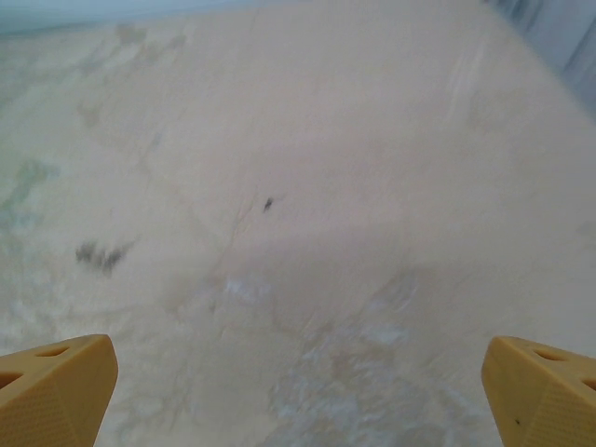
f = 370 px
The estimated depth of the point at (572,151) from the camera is 23 cm.
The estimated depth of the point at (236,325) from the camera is 18 cm.
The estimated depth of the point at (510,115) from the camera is 25 cm.
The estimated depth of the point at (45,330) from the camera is 18 cm.
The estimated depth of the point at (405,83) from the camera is 27 cm.
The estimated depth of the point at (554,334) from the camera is 17 cm.
